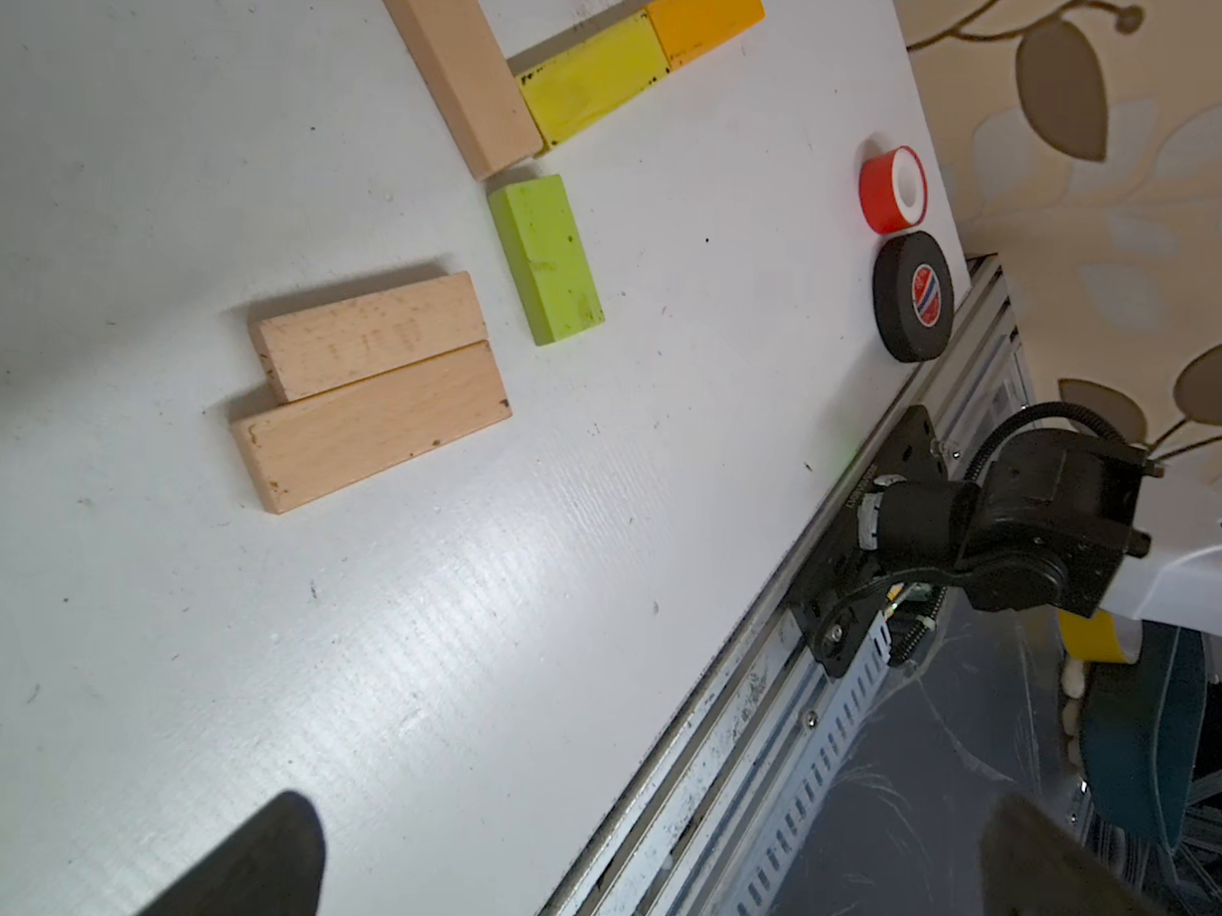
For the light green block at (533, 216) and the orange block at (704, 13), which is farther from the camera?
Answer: the orange block
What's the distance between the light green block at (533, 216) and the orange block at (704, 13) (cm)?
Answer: 15.6 cm
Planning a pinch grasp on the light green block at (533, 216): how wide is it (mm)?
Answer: 32 mm
